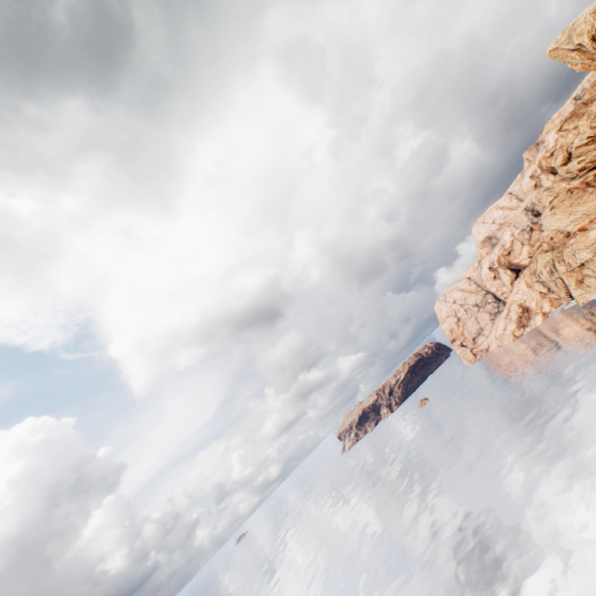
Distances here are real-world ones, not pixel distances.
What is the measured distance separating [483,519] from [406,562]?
17558 millimetres

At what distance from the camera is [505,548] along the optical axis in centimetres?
3950

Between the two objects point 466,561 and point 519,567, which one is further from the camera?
point 466,561

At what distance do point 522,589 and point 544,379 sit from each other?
47.0 meters

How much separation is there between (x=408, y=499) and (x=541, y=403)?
37893 mm

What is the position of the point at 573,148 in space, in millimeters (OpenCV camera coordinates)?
(66026, -35862, 71500)

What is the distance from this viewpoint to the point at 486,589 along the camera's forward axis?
37000mm

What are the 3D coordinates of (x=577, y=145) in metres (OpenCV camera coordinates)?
(66.15, -35.99, 70.44)

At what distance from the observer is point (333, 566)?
76.3 m

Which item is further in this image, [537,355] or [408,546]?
[537,355]

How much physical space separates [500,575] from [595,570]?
1164cm

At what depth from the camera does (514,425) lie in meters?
61.5

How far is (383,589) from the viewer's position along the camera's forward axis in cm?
5316

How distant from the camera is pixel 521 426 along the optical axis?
59094 millimetres

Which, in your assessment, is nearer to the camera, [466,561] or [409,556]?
[466,561]

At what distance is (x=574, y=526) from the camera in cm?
3438

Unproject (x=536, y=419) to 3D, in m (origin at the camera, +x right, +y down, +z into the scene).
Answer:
(45.56, 23.18, 56.84)

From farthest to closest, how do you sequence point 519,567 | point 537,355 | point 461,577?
point 537,355 > point 461,577 > point 519,567

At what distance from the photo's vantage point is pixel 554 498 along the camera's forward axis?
39.5m

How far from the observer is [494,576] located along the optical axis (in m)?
37.4

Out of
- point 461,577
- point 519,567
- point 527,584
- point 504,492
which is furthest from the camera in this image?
point 504,492

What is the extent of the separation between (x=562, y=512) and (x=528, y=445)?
57.8ft

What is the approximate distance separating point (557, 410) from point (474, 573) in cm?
3181
